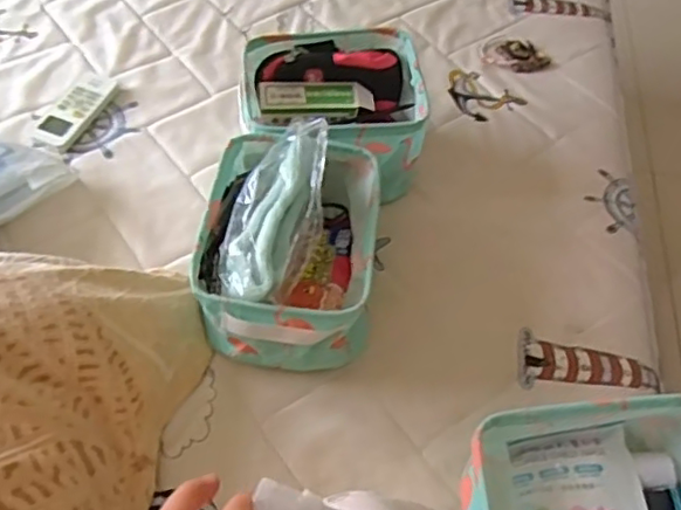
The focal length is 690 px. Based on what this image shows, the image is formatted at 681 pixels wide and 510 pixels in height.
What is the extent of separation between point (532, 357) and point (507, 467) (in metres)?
0.162

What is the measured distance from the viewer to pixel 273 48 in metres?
0.810

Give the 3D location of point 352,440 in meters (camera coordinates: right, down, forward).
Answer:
(0.012, 0.177, 0.666)

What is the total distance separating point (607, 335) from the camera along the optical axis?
73.0 cm

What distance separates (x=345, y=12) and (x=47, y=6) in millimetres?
441

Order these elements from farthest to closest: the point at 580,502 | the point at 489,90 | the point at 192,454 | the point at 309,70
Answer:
the point at 489,90 > the point at 309,70 > the point at 192,454 > the point at 580,502

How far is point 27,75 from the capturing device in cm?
93.0

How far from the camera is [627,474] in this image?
60.1 centimetres

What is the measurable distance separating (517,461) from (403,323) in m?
0.186

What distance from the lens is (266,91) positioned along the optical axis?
2.679 feet

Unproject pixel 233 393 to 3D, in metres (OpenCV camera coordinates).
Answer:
(-0.105, 0.136, 0.683)

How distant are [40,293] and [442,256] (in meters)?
0.427

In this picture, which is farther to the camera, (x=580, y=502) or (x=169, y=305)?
(x=169, y=305)

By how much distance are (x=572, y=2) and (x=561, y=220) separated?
0.433 m

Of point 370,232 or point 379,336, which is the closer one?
point 370,232

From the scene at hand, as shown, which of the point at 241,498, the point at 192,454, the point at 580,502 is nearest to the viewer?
the point at 241,498

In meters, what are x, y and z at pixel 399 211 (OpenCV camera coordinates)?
(0.070, -0.052, 0.816)

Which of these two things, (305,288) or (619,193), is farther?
(619,193)

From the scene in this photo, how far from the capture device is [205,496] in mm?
332

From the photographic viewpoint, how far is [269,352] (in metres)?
0.656

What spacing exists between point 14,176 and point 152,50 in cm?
31.3

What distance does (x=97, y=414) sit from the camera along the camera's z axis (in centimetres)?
57.9

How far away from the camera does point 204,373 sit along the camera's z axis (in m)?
0.689
